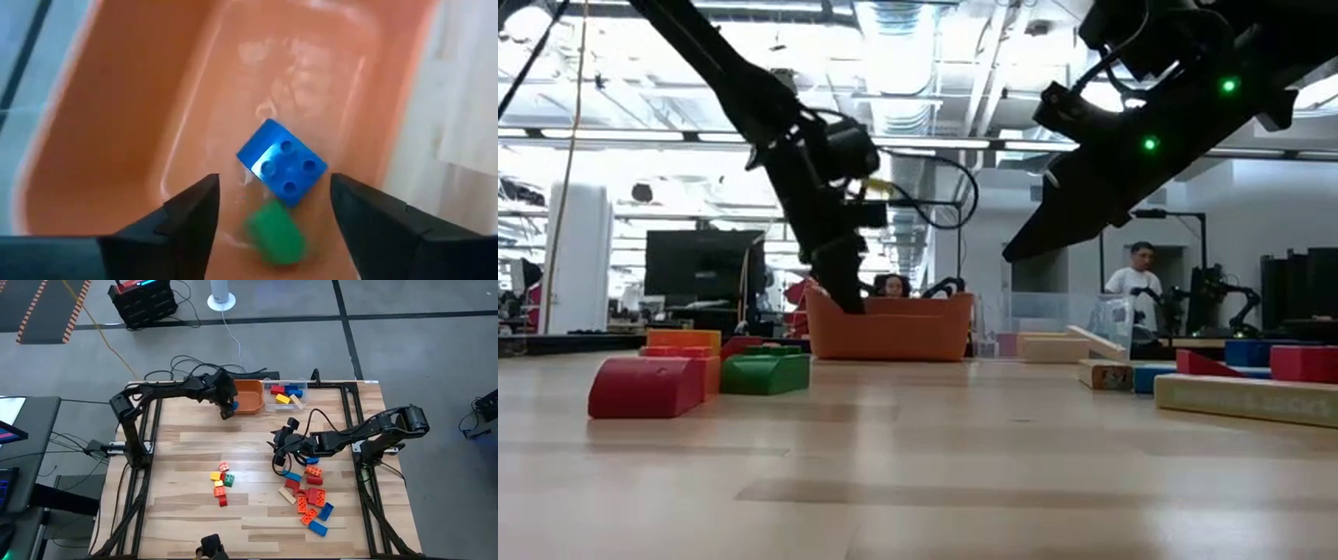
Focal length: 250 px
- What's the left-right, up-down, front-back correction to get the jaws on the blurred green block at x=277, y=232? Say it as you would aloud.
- right four millimetres, down thirty-six millimetres, forward thirteen millimetres
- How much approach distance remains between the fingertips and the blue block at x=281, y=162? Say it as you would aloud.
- thirty-two millimetres
